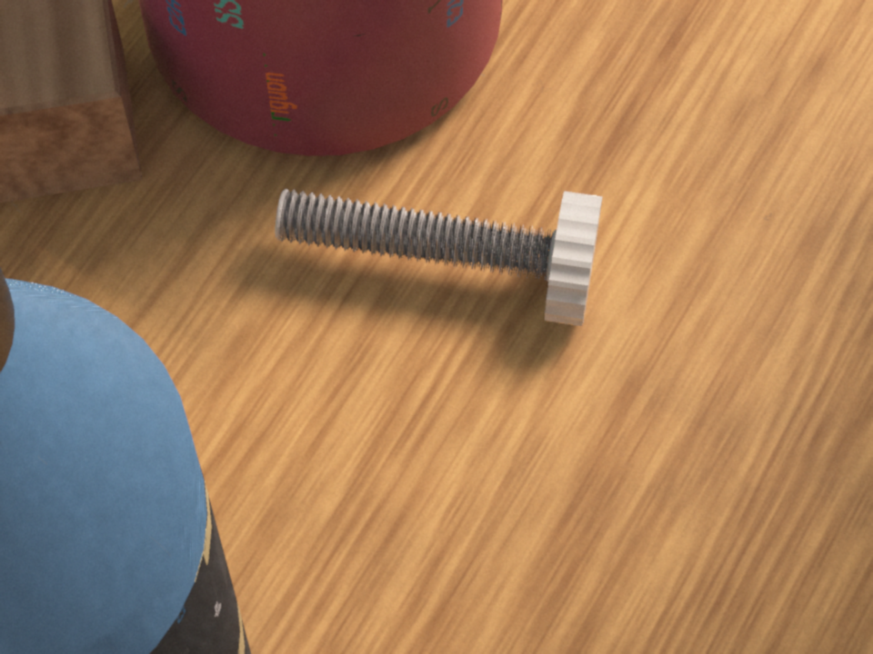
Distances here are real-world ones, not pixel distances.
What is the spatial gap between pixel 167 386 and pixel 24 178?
17.9 cm

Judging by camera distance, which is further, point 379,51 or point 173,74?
point 173,74

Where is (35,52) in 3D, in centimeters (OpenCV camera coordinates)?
(-8.7, -6.0, 44.9)

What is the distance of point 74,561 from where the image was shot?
27.8 cm

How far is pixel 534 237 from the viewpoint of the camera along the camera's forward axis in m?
0.454

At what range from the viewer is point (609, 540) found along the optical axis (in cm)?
43.7

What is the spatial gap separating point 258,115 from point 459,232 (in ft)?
0.176

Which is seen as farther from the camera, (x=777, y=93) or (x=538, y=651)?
(x=777, y=93)

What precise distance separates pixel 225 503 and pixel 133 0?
5.30 inches

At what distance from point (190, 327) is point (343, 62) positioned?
0.070m

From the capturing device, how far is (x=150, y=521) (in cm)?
28.7

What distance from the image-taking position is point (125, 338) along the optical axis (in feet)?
0.985

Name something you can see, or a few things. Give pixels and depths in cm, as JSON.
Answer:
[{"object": "bolt", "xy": [457, 241], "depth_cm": 45.0}]

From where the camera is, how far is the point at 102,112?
0.449 meters

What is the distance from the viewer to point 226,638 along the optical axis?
347mm

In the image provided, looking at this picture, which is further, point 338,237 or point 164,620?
point 338,237

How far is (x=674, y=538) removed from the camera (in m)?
0.437

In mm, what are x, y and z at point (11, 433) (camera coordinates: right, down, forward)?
(-54, 14, 263)
